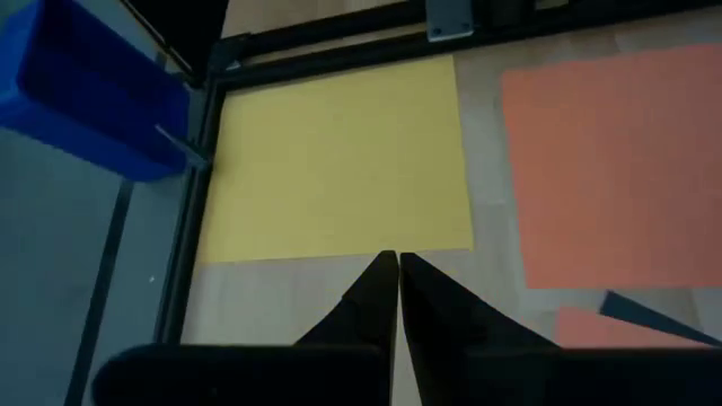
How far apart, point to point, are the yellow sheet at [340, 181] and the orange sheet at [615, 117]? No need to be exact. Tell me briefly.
Roughly 28 cm.
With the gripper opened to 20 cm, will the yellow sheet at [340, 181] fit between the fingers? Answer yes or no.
no
